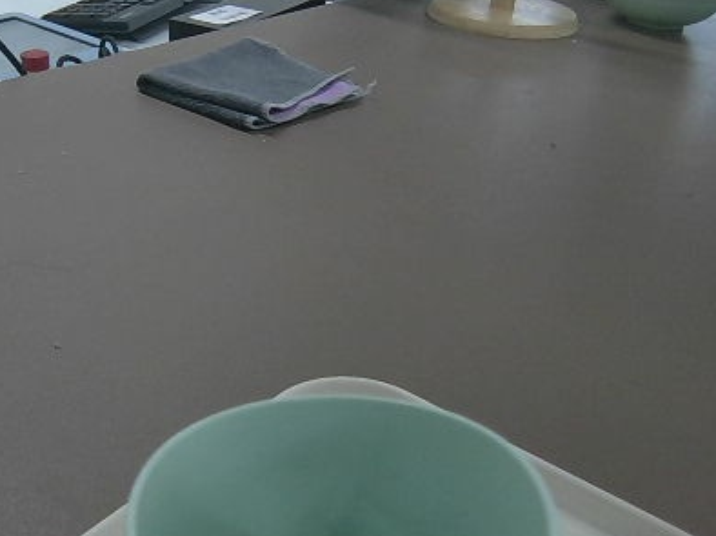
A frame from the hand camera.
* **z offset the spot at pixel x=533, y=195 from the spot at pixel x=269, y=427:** 34.9cm.
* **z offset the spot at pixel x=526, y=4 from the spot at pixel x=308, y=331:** 53.1cm.
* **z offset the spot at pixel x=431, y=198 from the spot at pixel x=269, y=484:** 33.0cm.
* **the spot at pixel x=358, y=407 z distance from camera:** 16.2cm.
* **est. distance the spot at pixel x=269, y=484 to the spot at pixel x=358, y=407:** 2.3cm.
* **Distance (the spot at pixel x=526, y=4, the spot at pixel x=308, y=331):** 63.9cm.
